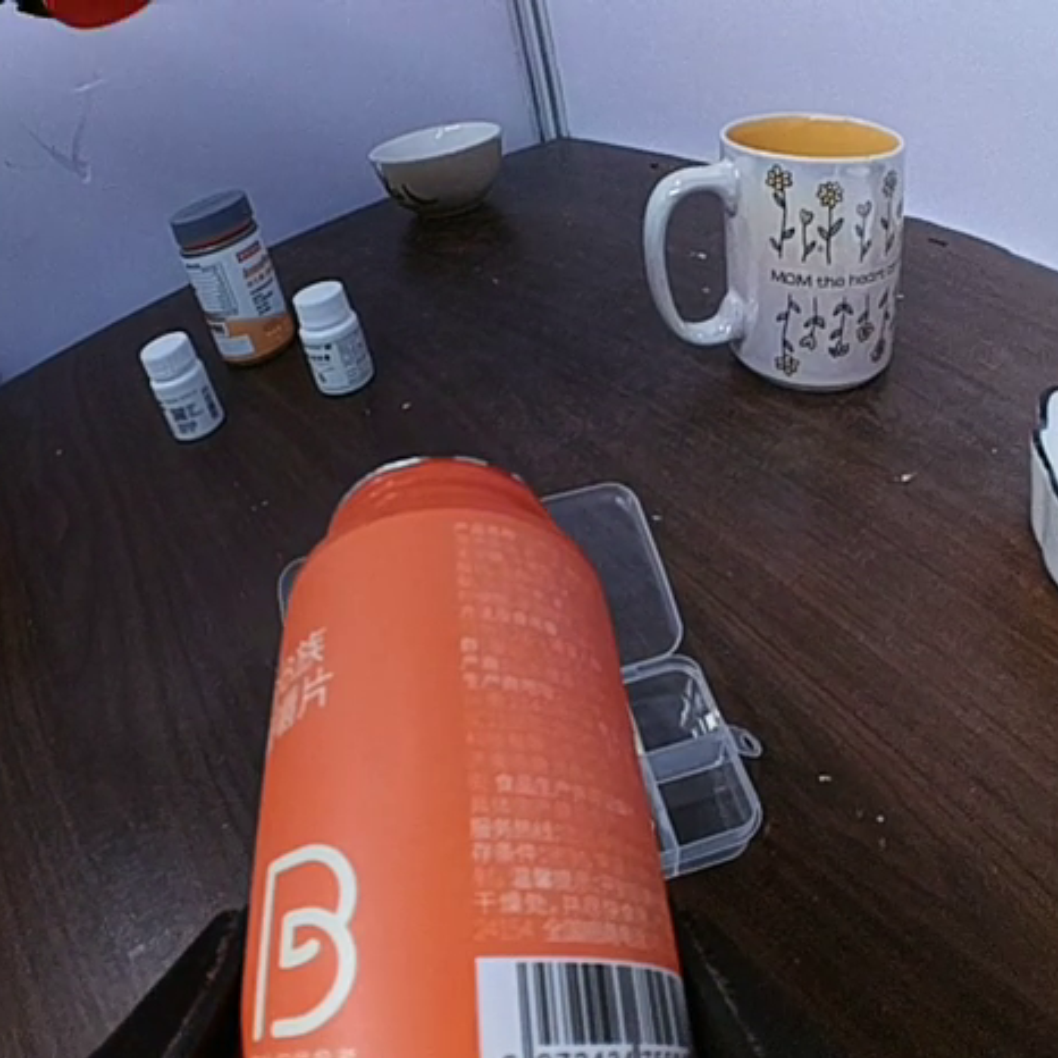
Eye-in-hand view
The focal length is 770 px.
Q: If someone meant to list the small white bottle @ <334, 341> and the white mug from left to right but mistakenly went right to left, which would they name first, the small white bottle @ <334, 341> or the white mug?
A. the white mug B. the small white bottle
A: A
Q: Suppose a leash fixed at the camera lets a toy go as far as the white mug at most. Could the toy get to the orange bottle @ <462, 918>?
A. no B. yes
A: B
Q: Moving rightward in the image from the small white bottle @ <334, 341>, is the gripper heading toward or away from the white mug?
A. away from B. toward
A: B
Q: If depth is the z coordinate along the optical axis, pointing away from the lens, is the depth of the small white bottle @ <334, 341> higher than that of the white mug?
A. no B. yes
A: B
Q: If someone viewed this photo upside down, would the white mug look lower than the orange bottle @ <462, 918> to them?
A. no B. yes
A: B
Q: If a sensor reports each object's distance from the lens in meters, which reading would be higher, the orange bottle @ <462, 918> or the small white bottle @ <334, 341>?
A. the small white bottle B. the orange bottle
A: A
